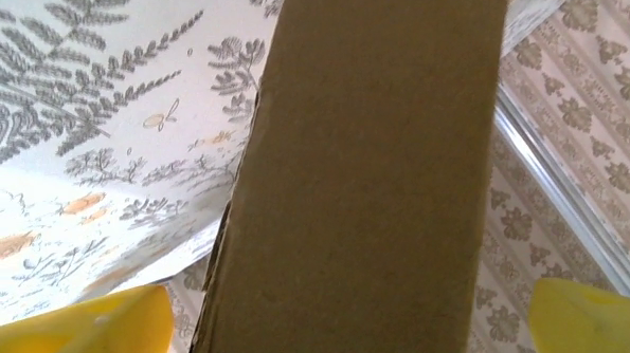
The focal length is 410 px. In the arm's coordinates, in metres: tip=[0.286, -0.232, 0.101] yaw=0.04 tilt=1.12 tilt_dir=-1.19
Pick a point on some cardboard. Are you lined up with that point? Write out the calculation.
Cardboard: at (342, 275)
Going straight down, the gripper lands at: (145, 13)
Offset right in the picture ≈ 0.004 m
Offset up in the picture ≈ 0.014 m, after correcting for the viewing angle (in raw pixels, the point is below the landing spot)
Picture right, in the arm's axes = (cos(yaw), sin(yaw)) = (cos(0.04), sin(0.04)) = (0.999, 0.040)
Picture up, in the arm's axes = (-sin(yaw), cos(yaw)) = (-0.040, 0.999)
Move = offset right × picture right + offset up × picture up = 0.004 × (0.999, 0.040) + 0.014 × (-0.040, 0.999) = (0.003, 0.014) m
Target = tip + move = (0.286, -0.232) + (0.003, 0.014) = (0.289, -0.218) m
Length of the move = √(0.003² + 0.014²) = 0.014 m
Lined up (within 0.02 m)? 0.014 < 0.02, so yes
